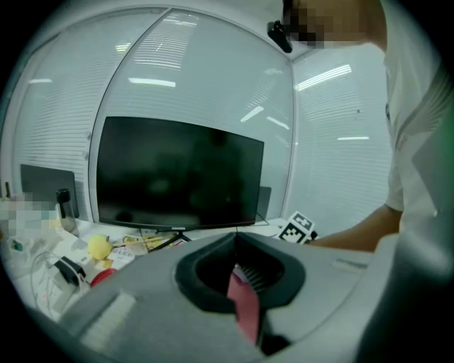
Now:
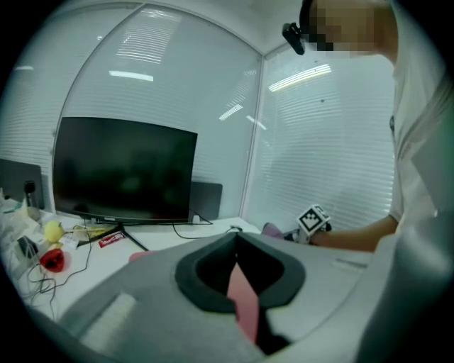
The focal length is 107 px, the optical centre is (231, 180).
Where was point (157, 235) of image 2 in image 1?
hidden
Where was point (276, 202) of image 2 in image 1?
[320, 202]
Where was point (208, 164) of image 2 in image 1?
hidden
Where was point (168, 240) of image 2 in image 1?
hidden
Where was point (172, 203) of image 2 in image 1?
[245, 208]
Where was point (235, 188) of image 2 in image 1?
[279, 191]
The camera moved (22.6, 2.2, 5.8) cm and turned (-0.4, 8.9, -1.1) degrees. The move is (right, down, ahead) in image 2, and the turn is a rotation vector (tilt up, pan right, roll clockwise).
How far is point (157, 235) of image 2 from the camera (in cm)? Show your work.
Match in image 1: hidden, so can't triangulate
Estimated depth ≈ 43.7 cm
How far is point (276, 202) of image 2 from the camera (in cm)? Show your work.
Match in image 1: (320, 202)
Lens distortion: too large to triangulate
Estimated depth ≈ 65.1 cm
